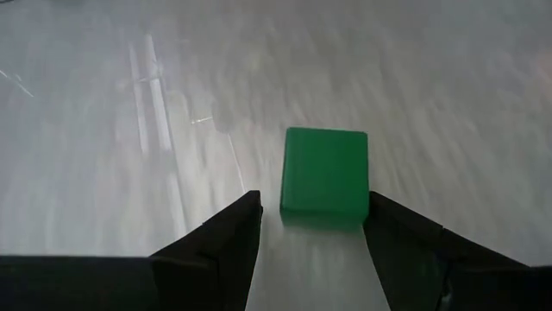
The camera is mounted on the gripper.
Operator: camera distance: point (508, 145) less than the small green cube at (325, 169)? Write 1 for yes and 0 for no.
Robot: 0
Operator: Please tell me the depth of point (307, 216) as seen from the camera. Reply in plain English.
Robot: The camera is 9.6 centimetres from point (307, 216).
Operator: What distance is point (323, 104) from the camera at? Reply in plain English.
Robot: It's about 14.6 centimetres away.
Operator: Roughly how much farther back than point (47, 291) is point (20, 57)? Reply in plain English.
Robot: About 12.8 centimetres.
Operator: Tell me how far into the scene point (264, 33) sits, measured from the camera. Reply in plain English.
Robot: About 16.4 centimetres from the camera.
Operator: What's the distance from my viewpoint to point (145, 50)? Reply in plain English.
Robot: Point (145, 50) sits about 16.3 centimetres away.
